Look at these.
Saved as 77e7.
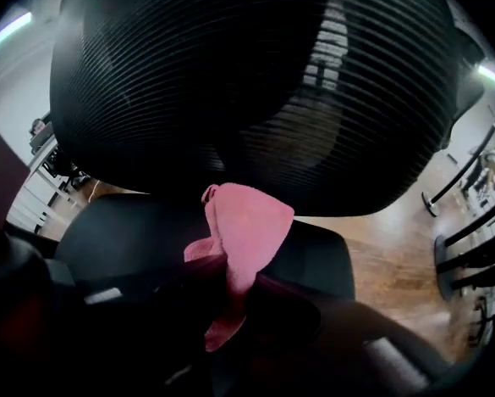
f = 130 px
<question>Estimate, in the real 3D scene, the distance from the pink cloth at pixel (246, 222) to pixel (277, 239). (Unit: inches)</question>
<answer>Looks like 1.3 inches.</answer>
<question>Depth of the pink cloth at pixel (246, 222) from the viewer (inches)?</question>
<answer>Approximately 4.5 inches.</answer>
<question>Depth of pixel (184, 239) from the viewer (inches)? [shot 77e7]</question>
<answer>It's roughly 4.8 inches from the lens.</answer>
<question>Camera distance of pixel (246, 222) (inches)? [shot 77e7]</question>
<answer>Roughly 4.5 inches.</answer>
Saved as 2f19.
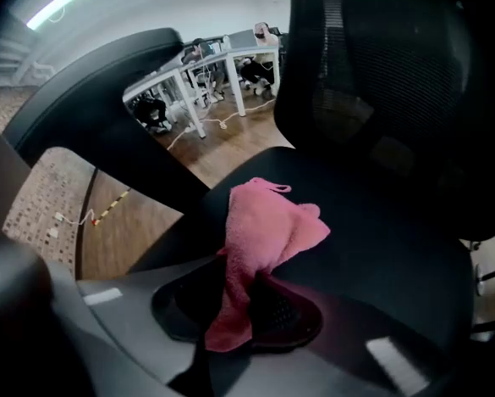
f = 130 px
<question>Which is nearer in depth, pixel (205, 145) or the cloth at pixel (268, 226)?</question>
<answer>Pretty sure it's the cloth at pixel (268, 226).</answer>
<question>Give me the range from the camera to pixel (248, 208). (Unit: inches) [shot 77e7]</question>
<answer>Estimated at 4.6 inches.</answer>
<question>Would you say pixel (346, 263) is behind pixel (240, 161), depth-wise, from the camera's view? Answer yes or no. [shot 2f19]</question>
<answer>No</answer>
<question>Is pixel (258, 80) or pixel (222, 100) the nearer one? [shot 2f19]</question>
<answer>That's pixel (258, 80).</answer>
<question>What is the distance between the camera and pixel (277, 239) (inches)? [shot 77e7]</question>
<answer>It's about 4.5 inches away.</answer>
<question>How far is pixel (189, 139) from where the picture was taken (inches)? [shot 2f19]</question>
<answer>Pixel (189, 139) sits about 51.2 inches away.</answer>
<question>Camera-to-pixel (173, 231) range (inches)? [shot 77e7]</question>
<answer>5.0 inches or so.</answer>
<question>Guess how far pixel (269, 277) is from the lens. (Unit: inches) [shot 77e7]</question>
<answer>Its depth is about 3.3 inches.</answer>
